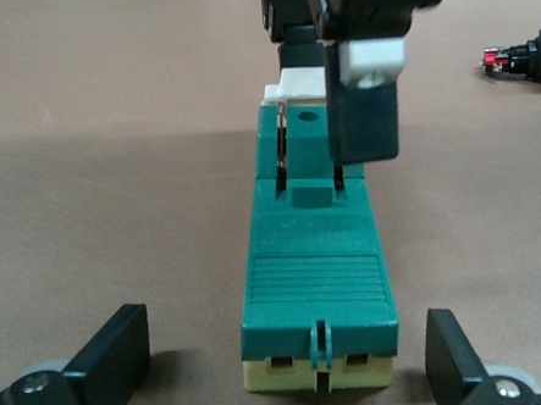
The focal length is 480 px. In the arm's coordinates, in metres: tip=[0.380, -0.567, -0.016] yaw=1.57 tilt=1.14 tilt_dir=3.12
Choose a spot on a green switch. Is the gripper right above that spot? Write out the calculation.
Green switch: at (315, 272)
Spot straight below the gripper: (286, 335)
Gap right in the picture ≈ 0.009 m
Gap up in the picture ≈ -0.005 m (measured parallel to the ground, though from here the point appears above the landing spot)
Picture right, in the arm's axes = (cos(yaw), sin(yaw)) = (cos(1.57), sin(1.57)) = (0.001, 1.000)
Picture up, in the arm's axes = (-sin(yaw), cos(yaw)) = (-1.000, 0.001)
Move = gap right · picture right + gap up · picture up = 0.009 · (0.001, 1.000) + (-0.005) · (-1.000, 0.001) = (0.005, 0.009) m
New position = tip + move = (0.380, -0.567) + (0.005, 0.009) = (0.385, -0.558) m
Length of the move = √(0.005² + 0.009²) = 0.010 m
Lined up (within 0.02 m)? 0.010 < 0.02, so yes
